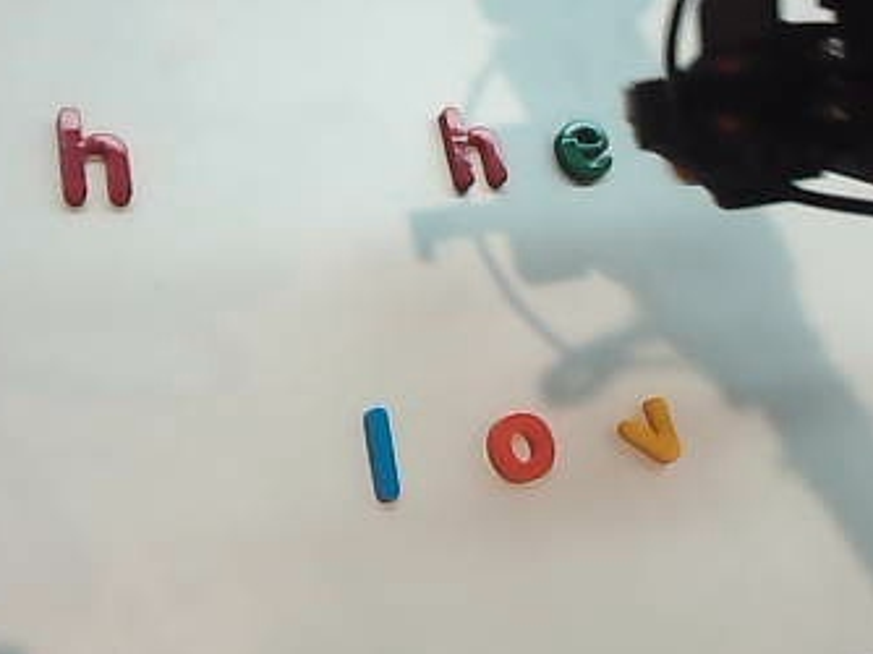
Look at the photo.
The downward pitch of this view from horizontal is 64 degrees.
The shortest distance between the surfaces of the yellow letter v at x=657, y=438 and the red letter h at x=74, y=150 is 18.9 cm.
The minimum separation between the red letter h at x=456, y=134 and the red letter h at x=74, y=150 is 11.2 cm.
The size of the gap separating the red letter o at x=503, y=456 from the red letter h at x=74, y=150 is 14.3 cm.
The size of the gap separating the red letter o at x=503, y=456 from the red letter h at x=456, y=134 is 8.6 cm.
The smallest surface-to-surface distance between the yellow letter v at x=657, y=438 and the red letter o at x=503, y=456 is 2.8 cm.
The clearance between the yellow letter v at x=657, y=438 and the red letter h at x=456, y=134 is 9.8 cm.
